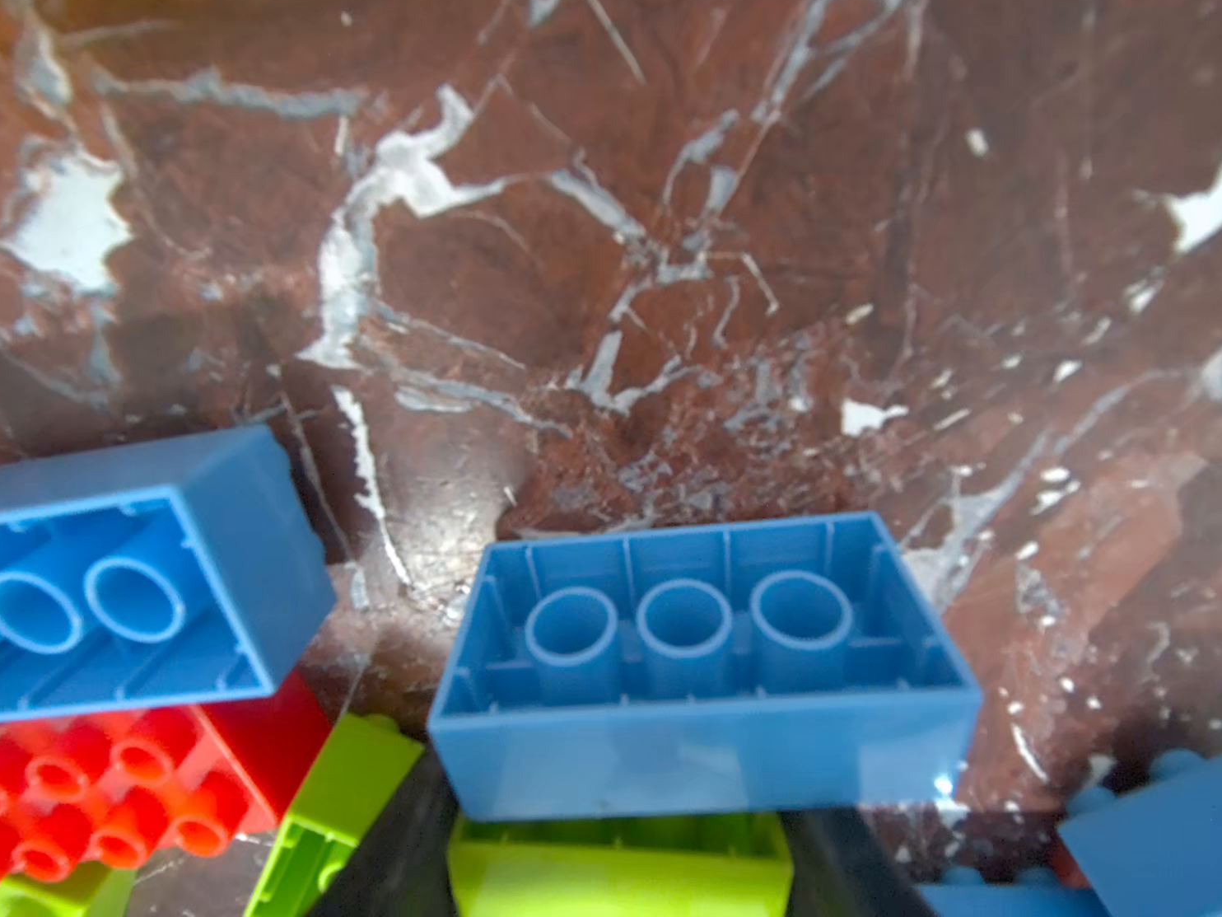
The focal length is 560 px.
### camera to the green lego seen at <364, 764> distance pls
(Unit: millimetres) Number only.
99

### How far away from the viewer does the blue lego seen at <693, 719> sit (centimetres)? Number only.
6.1

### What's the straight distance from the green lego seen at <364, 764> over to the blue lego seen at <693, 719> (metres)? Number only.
0.071

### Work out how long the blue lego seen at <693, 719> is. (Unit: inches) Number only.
2.4

